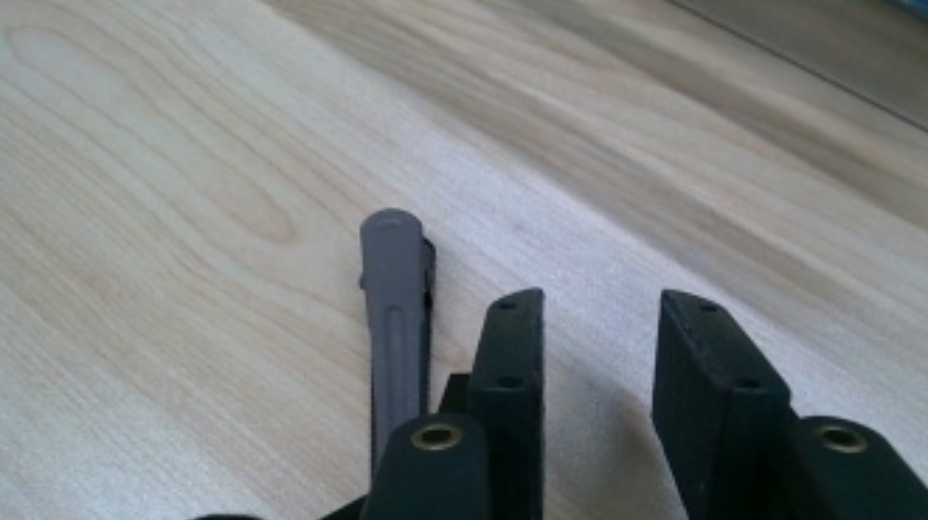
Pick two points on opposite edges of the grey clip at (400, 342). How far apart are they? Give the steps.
Real size ≈ 1.0 cm
Endpoints: (372, 342), (428, 342)
Apparent size = 428 − 372 = 56 px
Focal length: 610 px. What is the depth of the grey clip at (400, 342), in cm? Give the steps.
Depth = focal length × real size / apparent size = 610 × 1.0 / 56 = 10.9 cm
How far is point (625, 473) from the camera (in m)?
0.11
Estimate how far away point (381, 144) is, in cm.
14.4
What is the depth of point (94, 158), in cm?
14.1
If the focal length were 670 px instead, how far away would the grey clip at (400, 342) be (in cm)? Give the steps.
Depth = focal length × real size / apparent size = 670 × 1.0 / 56 = 12.0 cm
